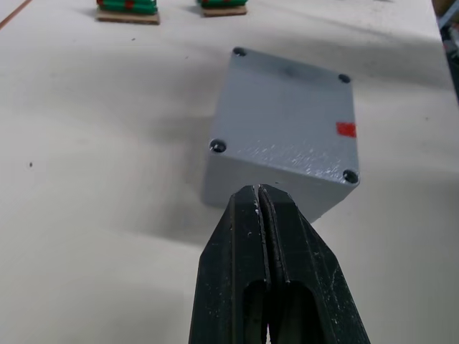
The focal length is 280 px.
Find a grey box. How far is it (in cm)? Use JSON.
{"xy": [282, 132], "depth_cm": 13.2}
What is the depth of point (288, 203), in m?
0.076
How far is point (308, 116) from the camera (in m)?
0.140
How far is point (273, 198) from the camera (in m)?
0.078
